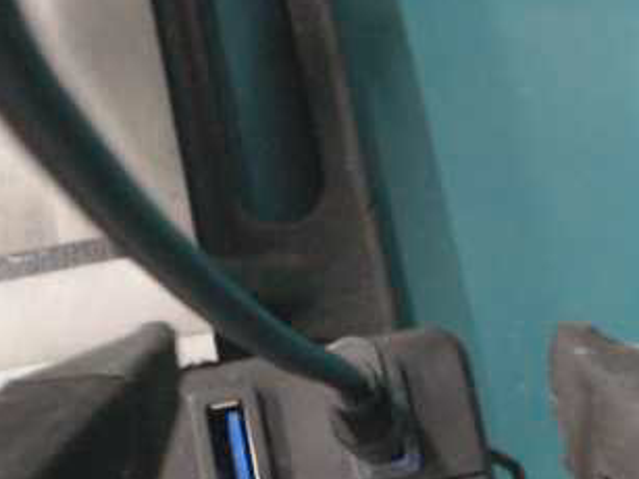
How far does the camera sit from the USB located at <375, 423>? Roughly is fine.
Around 0.17 m.
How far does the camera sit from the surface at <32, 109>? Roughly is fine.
Around 0.06 m.
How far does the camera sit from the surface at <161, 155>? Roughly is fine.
Around 0.23 m.
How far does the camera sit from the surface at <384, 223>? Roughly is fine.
Around 0.25 m.
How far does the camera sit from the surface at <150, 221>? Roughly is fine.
Around 0.08 m.
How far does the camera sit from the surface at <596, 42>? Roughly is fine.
Around 0.26 m.
